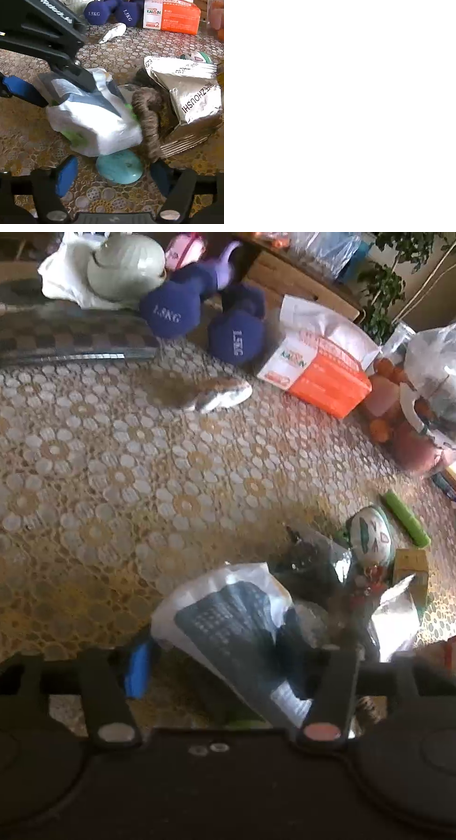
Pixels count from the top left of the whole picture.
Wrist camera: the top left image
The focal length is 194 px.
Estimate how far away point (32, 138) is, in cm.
19.5
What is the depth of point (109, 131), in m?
0.140
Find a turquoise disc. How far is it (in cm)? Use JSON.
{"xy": [119, 170], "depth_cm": 14.9}
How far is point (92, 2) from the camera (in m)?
0.409
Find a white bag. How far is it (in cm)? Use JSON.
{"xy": [95, 116], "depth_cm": 13.8}
